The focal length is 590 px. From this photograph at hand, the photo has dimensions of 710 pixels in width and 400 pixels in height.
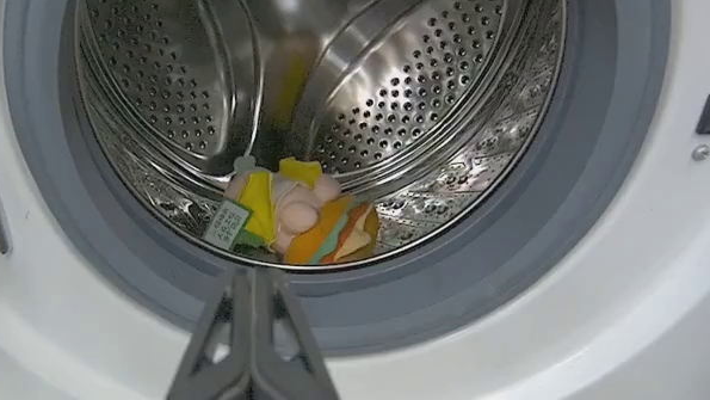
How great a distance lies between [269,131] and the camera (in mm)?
681

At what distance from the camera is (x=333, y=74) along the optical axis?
67.4 centimetres

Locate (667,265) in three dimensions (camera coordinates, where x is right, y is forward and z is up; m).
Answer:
(0.187, 0.382, -0.041)

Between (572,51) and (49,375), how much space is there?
14.89 inches

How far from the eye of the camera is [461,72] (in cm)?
67.9

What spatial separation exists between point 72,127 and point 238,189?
0.272m

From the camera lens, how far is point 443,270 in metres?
0.409

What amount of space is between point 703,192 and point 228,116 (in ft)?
1.528

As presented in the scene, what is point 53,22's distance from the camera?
26.9 cm

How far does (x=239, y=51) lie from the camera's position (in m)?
0.645

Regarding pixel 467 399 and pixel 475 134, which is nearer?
pixel 467 399

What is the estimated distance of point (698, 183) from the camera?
35.8 cm

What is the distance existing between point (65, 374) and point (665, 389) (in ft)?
1.320

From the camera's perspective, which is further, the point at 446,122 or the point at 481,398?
the point at 446,122

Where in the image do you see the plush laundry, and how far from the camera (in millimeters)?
(296, 219), 551 millimeters

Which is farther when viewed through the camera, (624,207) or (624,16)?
(624,207)

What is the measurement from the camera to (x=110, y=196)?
0.349 m

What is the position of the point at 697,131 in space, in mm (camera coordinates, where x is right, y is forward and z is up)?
(179, 342, 35)
